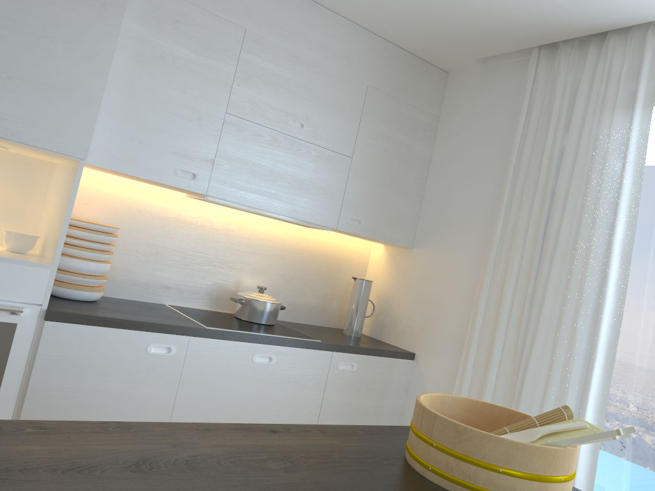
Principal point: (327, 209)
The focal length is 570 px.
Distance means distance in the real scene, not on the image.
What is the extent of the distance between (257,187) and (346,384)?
3.78ft

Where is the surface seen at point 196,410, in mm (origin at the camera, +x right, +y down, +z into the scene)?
(-589, 905, 2549)

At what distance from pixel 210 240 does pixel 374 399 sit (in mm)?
1272

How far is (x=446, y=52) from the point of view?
3.32 meters

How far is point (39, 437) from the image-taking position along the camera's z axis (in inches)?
39.5

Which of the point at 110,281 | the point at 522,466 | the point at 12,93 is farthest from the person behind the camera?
the point at 110,281

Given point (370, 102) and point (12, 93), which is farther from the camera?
point (370, 102)

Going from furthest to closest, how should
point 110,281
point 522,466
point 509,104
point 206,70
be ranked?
point 509,104 → point 110,281 → point 206,70 → point 522,466

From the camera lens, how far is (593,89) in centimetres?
269

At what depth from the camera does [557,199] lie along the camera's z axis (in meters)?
2.68

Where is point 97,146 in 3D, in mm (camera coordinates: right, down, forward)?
(-991, -275, 2440)

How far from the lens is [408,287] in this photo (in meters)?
3.48

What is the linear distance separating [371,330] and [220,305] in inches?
39.9

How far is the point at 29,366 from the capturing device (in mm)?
2171

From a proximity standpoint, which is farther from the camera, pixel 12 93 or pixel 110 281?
pixel 110 281

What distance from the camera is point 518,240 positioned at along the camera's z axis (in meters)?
2.82

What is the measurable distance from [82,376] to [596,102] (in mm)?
2563

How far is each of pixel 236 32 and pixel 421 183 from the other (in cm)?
146

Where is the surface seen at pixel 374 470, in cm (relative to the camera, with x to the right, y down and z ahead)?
(10, 56, 121)

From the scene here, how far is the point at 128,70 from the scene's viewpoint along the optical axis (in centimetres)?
250

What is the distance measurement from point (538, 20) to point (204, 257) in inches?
83.1

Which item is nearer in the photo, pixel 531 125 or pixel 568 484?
pixel 568 484

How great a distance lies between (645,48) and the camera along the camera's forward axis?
2528mm
